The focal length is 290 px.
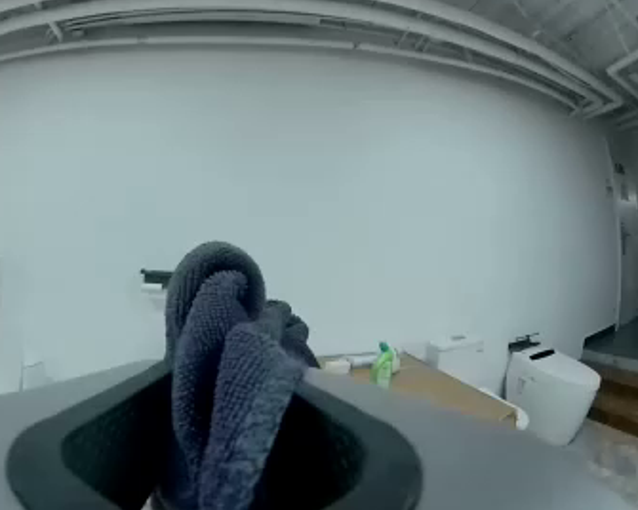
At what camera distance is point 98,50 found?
1.114 meters

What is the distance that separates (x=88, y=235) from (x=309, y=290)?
1217 millimetres

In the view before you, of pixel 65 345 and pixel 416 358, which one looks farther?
pixel 416 358

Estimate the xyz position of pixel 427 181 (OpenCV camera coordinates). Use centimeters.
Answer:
(68.9, -43.6, 181.6)

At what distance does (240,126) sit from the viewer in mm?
1430

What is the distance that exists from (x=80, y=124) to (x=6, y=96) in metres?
0.661

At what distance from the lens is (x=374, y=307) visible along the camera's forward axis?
1683 mm

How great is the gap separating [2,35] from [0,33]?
33.3cm

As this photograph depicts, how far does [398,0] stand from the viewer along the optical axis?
1259 mm

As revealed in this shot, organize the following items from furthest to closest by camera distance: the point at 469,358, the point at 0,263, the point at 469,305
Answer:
the point at 469,305, the point at 469,358, the point at 0,263

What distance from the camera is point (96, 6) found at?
0.828 m

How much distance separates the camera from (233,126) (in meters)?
1.416

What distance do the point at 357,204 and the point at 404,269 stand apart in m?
0.469

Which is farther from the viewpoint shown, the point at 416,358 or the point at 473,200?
the point at 473,200

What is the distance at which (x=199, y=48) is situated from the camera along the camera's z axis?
4.388 ft

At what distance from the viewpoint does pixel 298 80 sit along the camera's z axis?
5.065ft

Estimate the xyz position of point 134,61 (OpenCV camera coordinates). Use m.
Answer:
(-1.007, -1.143, 1.205)

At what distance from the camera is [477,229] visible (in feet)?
6.395

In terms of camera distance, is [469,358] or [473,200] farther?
[473,200]

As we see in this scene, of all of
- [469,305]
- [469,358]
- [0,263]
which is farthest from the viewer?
[469,305]

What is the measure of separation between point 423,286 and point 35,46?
286.3cm

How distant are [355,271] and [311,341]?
0.444 meters

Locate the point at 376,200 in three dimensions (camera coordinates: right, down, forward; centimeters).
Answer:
(33.3, -30.3, 168.9)
